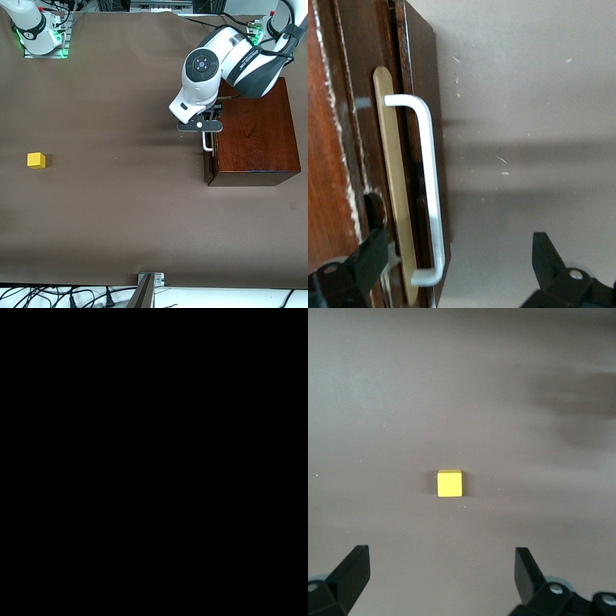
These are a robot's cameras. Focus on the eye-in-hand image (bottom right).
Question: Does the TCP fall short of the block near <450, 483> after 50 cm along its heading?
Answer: nope

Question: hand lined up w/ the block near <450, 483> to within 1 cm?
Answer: nope

